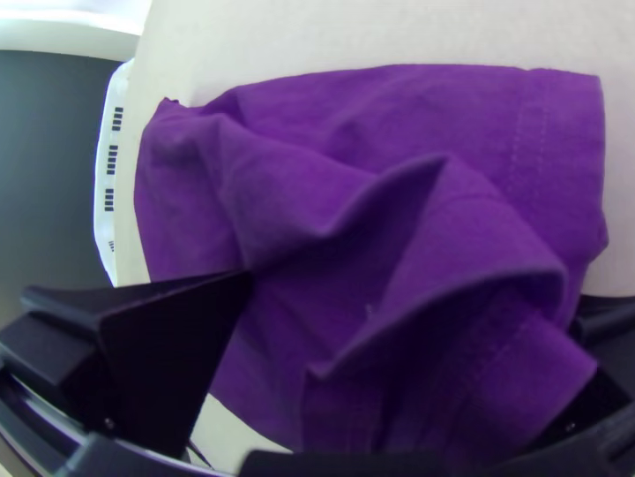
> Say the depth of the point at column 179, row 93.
Its depth is about 26.6cm.
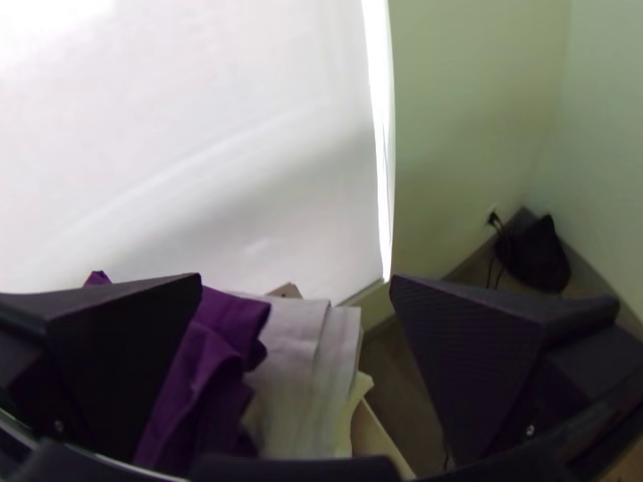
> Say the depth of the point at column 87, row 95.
Its depth is about 23.4cm.
